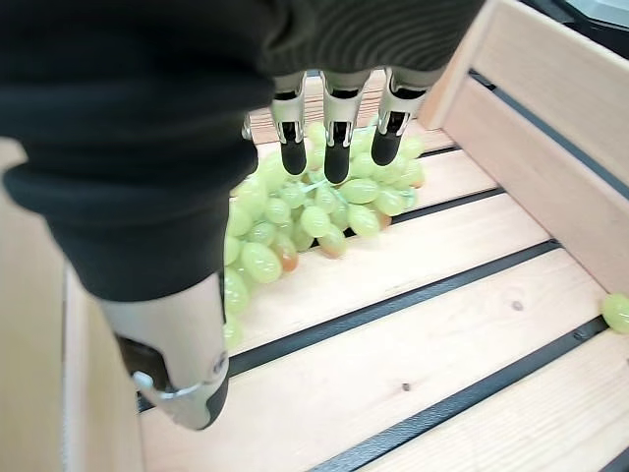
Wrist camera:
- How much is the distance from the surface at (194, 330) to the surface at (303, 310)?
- 17 cm.
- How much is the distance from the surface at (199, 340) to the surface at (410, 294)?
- 21 cm.
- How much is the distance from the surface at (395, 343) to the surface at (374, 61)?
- 20 cm.
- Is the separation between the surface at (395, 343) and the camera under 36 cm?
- Yes.
